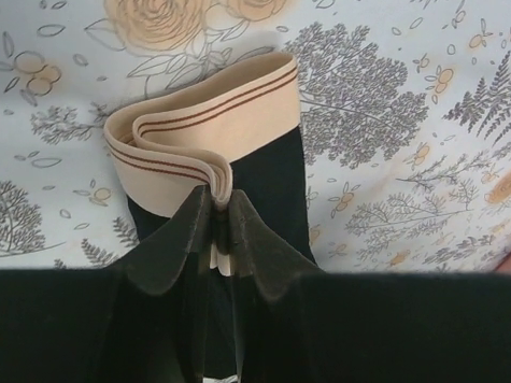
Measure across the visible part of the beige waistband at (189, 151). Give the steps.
Actual span ≈ 8.7 cm
Edge pixels: (119, 179), (299, 108)
Span in the image = √((299 − 119)² + (179 − 108)²) = 193 px
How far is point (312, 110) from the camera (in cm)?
21.9
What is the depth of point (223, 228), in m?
0.141
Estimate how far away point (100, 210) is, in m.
0.202
